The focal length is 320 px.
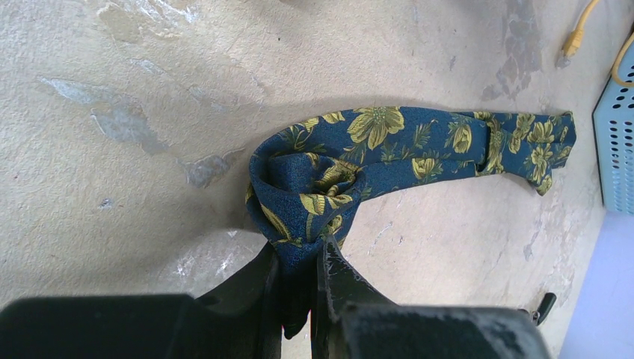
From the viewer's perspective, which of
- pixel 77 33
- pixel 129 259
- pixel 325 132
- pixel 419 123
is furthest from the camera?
pixel 419 123

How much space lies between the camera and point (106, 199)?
0.403 ft

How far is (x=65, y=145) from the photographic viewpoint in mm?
112

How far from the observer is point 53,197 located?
0.11 m

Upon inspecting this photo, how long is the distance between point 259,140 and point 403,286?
174 mm

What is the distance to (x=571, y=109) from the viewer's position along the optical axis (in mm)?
401

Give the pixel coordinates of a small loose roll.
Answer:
(314, 188)

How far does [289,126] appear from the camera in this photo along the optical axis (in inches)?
6.48

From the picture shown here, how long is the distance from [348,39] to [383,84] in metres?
0.04

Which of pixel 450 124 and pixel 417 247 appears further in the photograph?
pixel 417 247

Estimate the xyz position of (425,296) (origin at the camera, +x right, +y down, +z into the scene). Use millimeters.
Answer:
(90, 100, 281)

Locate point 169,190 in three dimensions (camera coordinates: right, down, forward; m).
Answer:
(-0.065, 0.003, 0.136)

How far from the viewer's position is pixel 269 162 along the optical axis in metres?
0.14

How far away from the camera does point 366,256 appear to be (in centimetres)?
22.2

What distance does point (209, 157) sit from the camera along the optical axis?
0.470ft

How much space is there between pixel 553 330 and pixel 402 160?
588 mm

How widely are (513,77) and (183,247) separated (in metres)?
0.31

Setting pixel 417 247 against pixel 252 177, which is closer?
pixel 252 177
